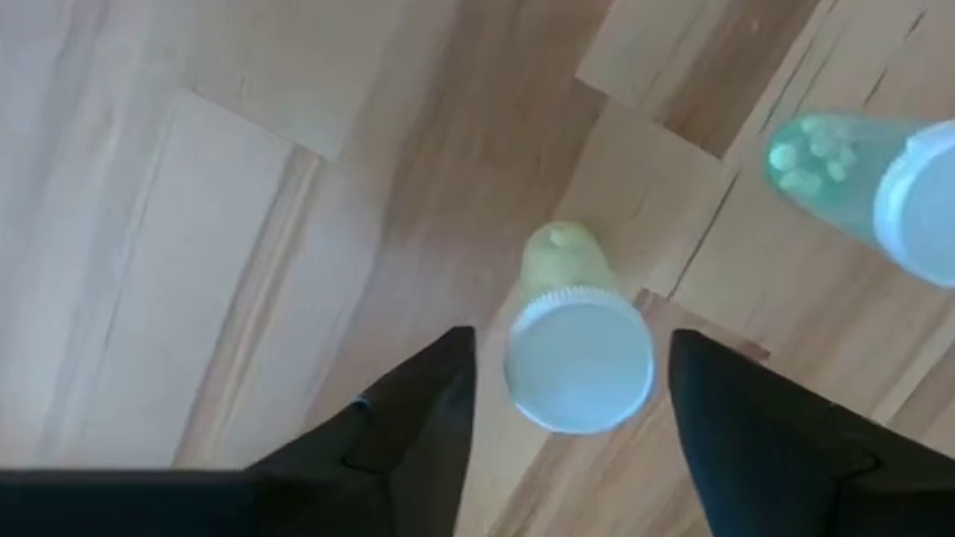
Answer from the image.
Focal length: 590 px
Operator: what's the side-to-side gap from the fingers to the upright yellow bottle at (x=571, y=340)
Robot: left: 3 mm
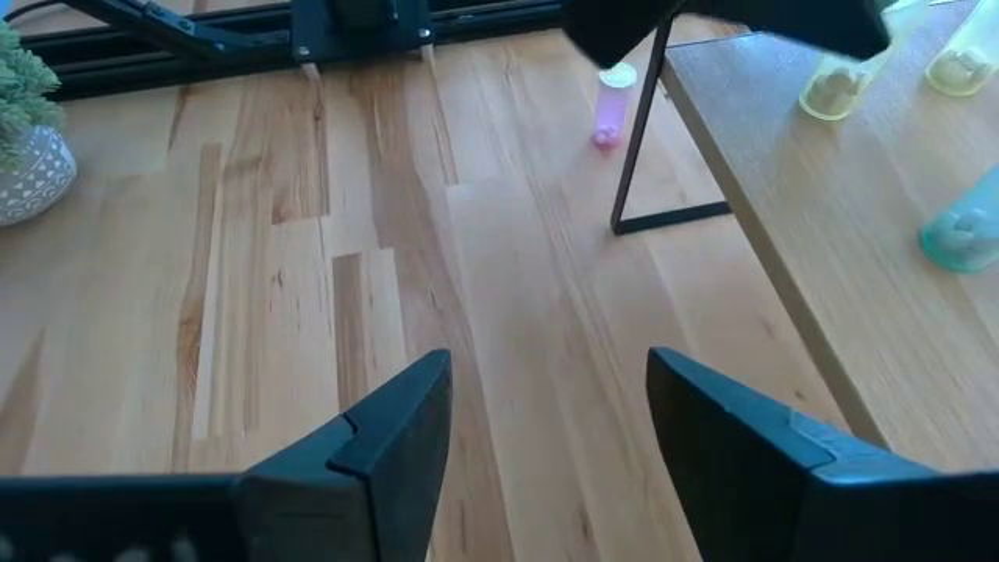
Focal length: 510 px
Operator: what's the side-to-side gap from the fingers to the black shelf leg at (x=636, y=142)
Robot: right: 61 mm
